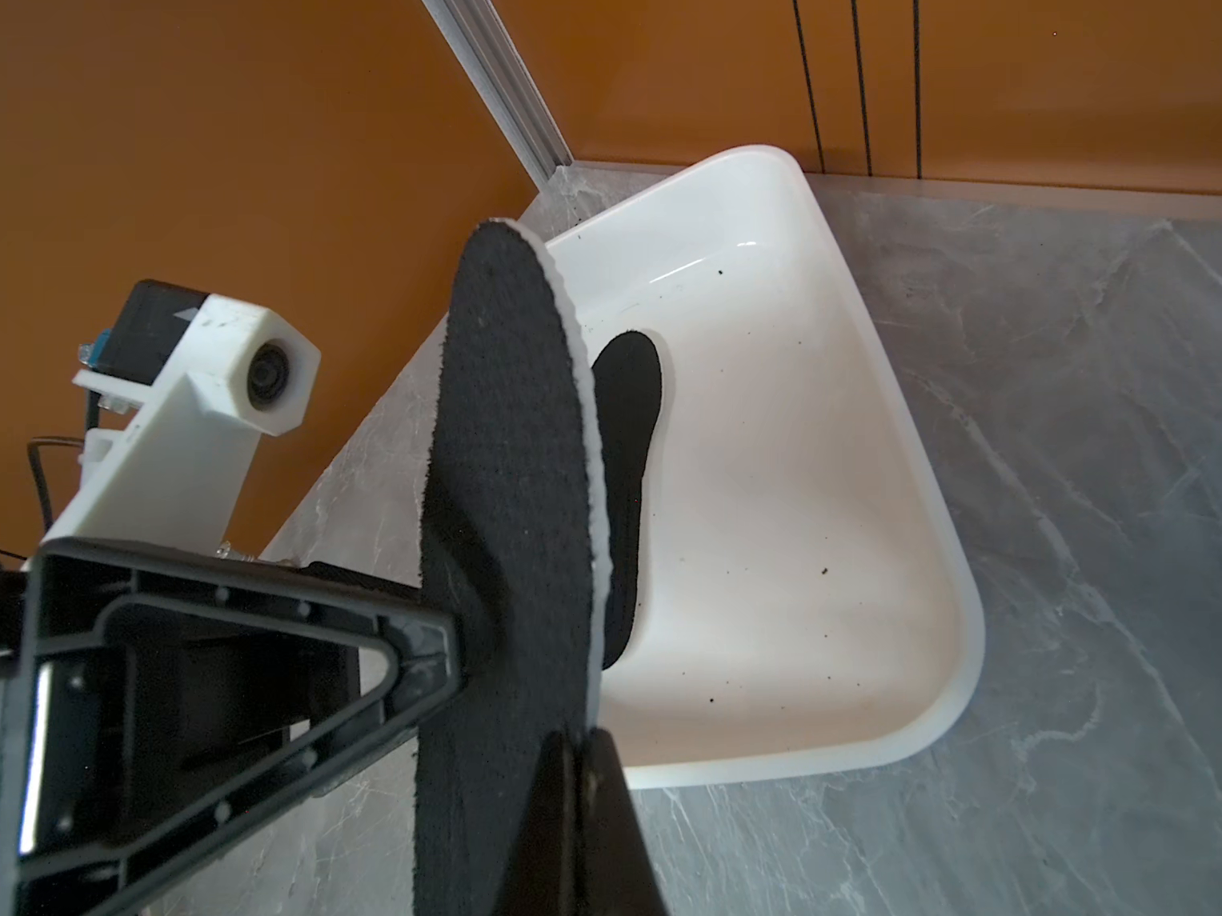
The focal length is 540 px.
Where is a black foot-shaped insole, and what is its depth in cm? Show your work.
Position in the image: (625, 370)
Opposite edges: (626, 332), (635, 614)
Span in the image = √((635 − 626)² + (614 − 332)²) = 282 px
Physical span ≈ 20.4 cm
Distance from the camera = focal length × physical span ÷ span in the image = 540 × 20.4 ÷ 282 = 39.1 cm
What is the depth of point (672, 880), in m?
0.26
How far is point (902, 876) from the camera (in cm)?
22.0
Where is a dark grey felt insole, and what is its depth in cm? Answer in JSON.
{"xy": [508, 550], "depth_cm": 11.7}
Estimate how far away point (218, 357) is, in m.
0.15
